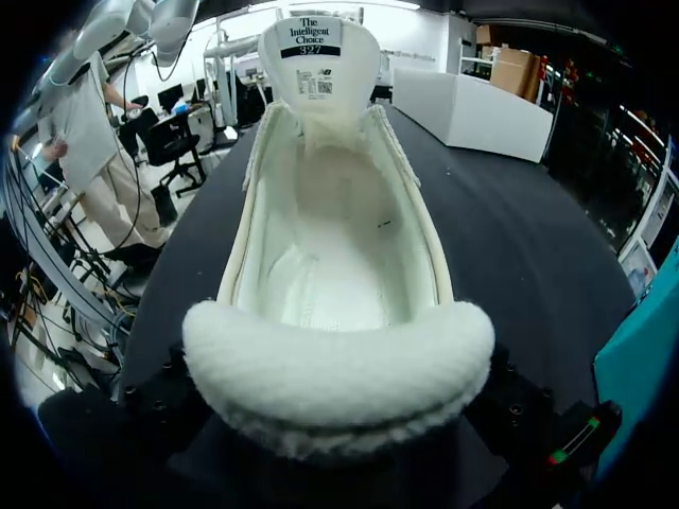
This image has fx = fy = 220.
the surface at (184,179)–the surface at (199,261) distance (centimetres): 243
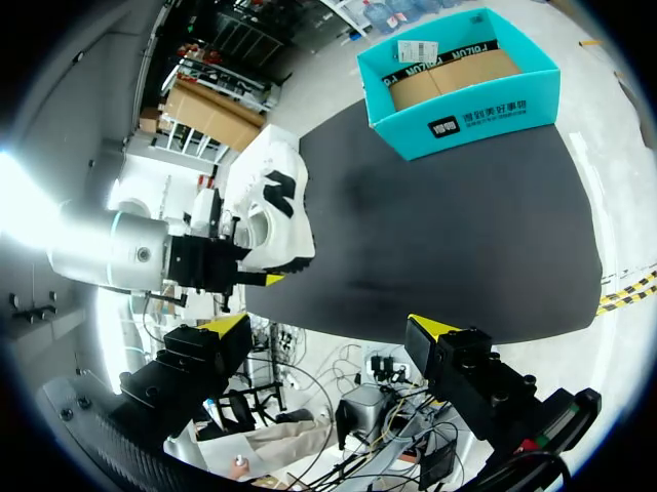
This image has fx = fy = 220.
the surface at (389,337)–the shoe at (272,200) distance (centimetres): 38
